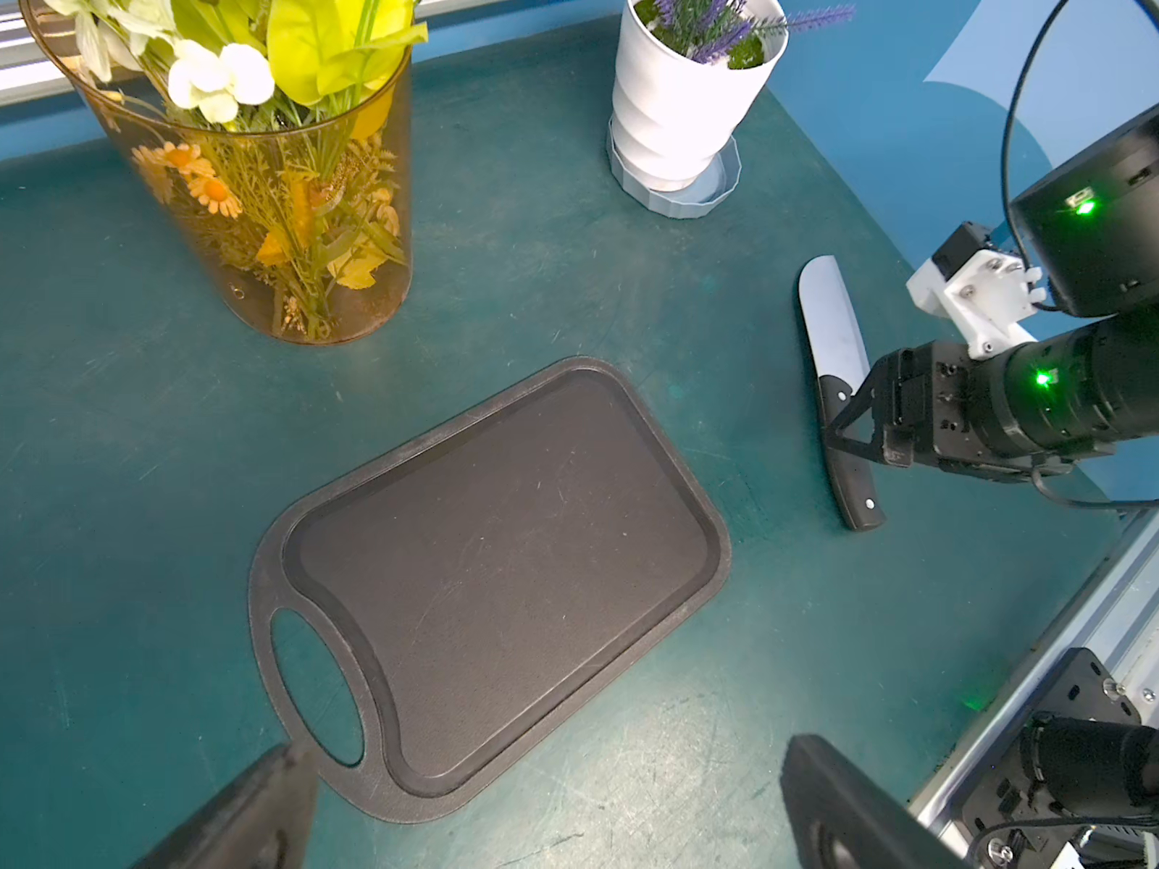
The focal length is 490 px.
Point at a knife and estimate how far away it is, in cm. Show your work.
Position in the image: (831, 324)
Opposite edges: (822, 255), (864, 530)
Apparent span = √((864 - 822)² + (530 - 255)²) = 278 px
Physical span ≈ 25.2 cm
Distance from the camera = focal length × physical span / apparent span = 490 × 25.2 / 278 = 44.4 cm
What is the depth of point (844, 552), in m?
0.386
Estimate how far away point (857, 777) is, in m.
0.077
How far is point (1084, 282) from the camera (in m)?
0.205
